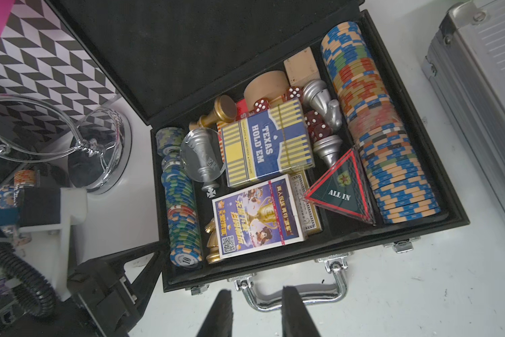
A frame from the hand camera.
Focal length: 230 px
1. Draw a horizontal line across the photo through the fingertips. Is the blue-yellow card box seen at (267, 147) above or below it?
above
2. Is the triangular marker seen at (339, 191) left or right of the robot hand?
right
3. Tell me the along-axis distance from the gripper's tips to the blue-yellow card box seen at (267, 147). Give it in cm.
13.6 cm
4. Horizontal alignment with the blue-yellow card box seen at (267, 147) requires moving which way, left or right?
right
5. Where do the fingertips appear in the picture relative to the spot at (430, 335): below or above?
above
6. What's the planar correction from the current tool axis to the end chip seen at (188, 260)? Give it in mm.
left by 52 mm, down by 102 mm
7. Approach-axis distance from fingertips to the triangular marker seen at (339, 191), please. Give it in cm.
10.2 cm
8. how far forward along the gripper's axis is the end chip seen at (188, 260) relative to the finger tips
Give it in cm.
11.3 cm
